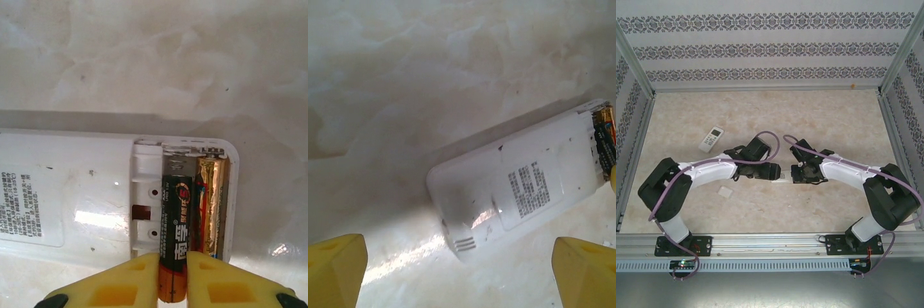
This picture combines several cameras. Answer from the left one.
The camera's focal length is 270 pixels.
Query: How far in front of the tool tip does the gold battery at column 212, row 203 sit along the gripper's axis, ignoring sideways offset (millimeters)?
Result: 8 mm
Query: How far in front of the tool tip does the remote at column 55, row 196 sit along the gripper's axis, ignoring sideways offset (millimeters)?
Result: 14 mm
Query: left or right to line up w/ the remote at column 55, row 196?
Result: left
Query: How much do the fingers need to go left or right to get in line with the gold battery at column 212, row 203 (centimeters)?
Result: 1.4 cm right
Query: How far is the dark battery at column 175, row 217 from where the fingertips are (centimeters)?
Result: 1.8 cm
